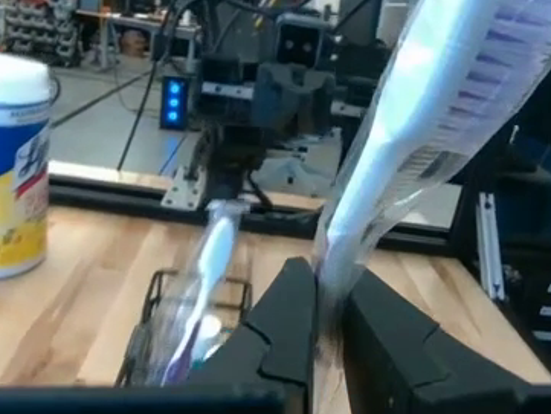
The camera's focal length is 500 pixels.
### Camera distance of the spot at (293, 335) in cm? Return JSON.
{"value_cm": 7.1}

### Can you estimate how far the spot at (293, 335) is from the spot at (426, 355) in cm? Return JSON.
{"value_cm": 1.8}

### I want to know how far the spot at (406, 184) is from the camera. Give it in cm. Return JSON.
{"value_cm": 8.5}

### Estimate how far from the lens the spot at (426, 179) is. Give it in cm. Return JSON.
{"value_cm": 8.6}

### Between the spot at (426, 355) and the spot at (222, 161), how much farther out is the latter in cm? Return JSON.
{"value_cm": 42.7}

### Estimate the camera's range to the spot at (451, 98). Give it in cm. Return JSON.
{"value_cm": 7.7}

